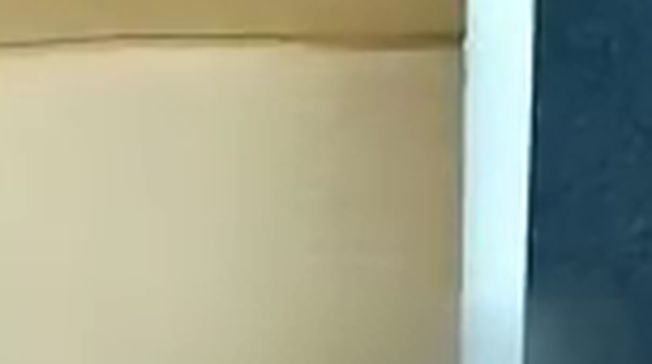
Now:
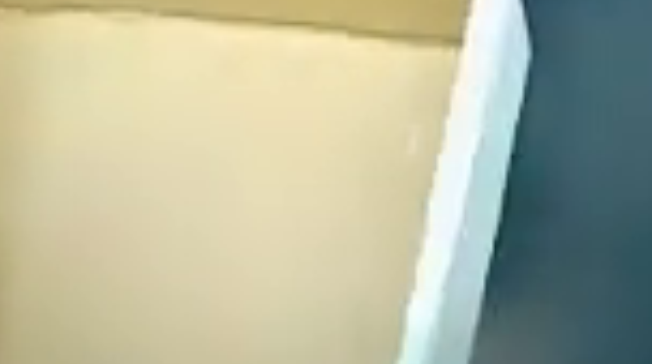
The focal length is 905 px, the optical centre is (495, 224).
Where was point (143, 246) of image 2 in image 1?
out of view
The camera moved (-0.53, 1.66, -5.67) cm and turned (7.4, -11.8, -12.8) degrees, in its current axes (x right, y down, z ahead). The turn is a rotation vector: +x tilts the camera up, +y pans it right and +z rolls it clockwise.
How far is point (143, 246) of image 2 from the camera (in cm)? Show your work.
Same point in image 1: out of view, so can't triangulate
Depth by eye ≈ 18.9 cm
